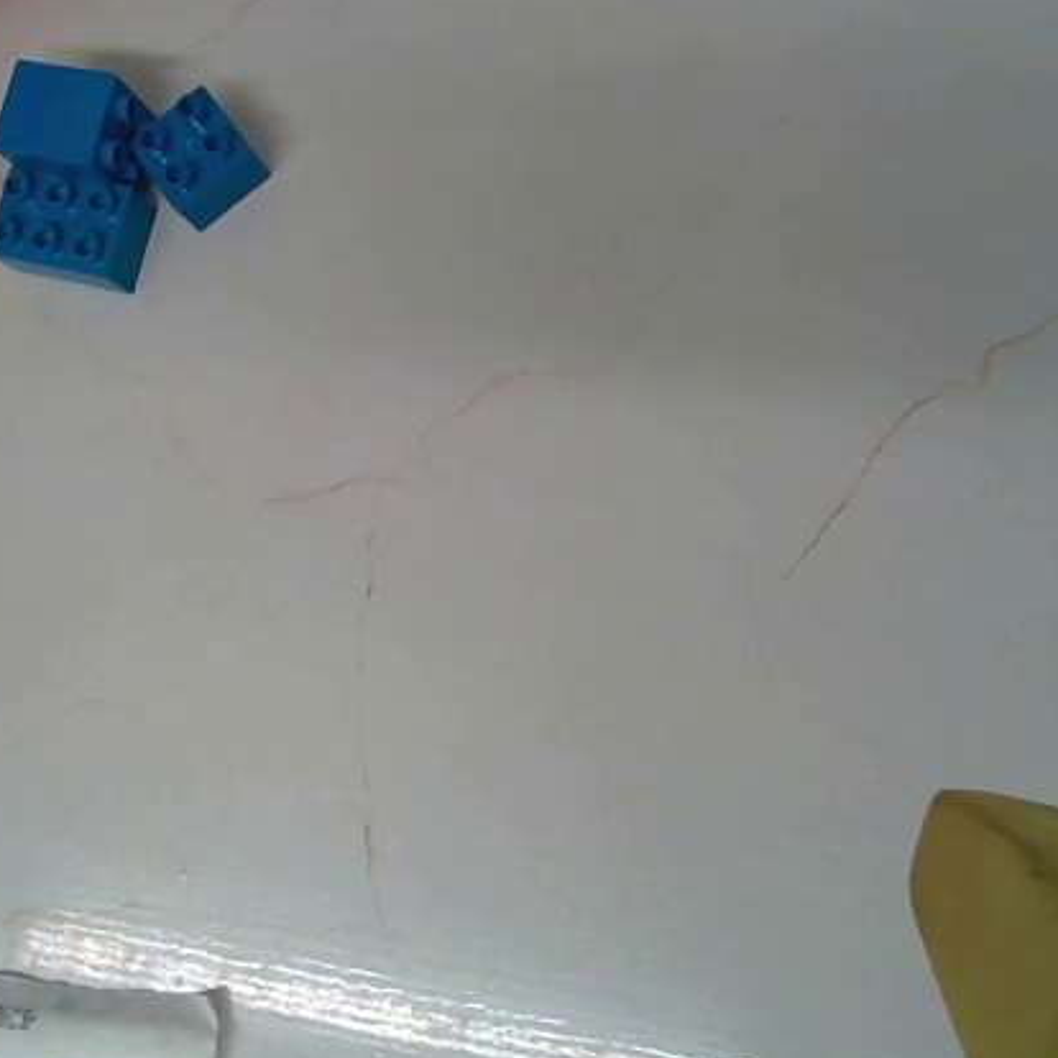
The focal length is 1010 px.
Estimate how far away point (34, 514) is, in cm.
34.0
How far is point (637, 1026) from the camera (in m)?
0.28
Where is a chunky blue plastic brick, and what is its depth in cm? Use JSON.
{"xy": [198, 157], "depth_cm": 32.4}
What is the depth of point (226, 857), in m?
0.31
